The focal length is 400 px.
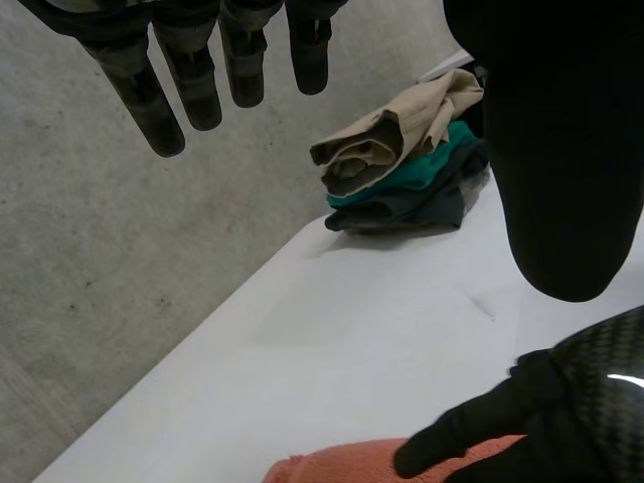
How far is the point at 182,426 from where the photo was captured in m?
0.442

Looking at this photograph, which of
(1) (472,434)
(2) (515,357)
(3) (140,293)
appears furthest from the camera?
(3) (140,293)

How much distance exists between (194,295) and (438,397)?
1.704 ft

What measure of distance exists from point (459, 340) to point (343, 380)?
116mm

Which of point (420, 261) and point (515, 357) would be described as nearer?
point (515, 357)

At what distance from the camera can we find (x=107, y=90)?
0.651m

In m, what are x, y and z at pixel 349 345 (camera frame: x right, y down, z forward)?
(0.029, 0.110, 0.430)

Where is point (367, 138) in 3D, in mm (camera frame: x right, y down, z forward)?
(62, -148, 549)

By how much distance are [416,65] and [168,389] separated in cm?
161.5

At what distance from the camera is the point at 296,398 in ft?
1.284

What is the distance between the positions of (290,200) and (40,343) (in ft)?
1.878

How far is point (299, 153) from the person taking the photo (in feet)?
3.295

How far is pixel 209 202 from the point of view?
77.4cm

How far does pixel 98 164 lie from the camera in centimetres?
62.3

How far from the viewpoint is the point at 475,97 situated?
0.597 meters

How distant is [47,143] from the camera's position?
57.3cm

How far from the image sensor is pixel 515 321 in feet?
1.141

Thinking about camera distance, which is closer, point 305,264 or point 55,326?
point 55,326

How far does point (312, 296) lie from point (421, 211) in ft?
0.656

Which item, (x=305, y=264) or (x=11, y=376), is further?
(x=305, y=264)

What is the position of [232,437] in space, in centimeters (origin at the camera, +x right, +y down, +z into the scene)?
(-8.8, 18.8, 38.4)

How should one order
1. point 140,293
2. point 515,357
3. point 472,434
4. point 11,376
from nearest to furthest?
point 472,434, point 515,357, point 11,376, point 140,293

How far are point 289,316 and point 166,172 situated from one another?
363 mm
